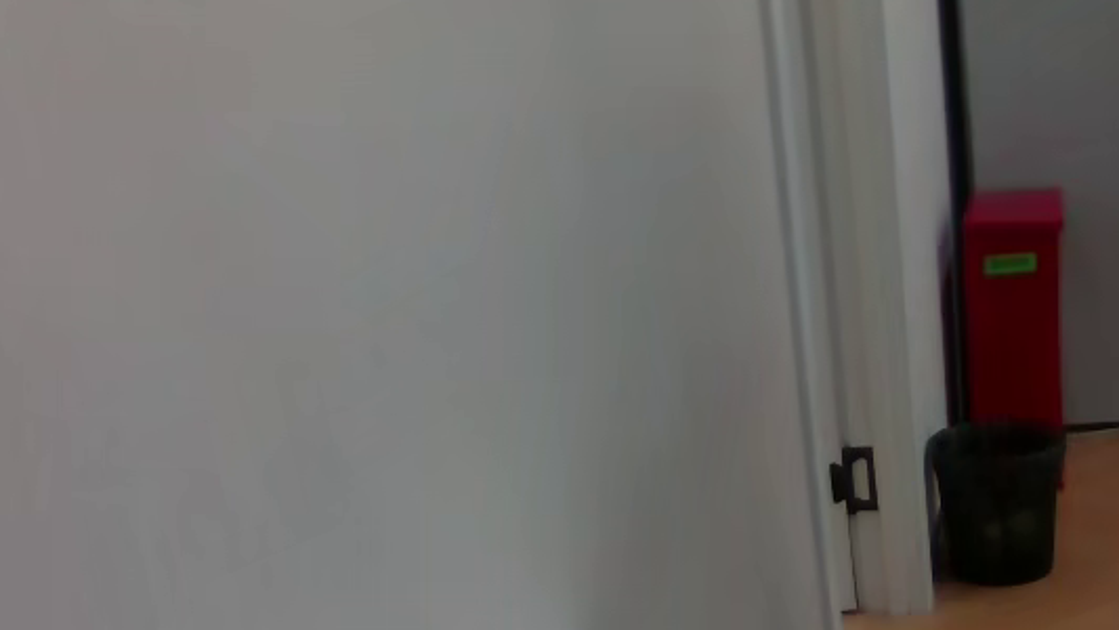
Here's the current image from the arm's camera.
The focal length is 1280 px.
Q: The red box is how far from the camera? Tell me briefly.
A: Roughly 2.65 meters from the viewpoint.
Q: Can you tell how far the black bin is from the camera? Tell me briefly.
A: Somewhere near 2.37 meters.
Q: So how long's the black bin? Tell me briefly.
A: That's around 0.31 meters.
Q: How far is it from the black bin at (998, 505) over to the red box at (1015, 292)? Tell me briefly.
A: Roughly 0.54 meters.
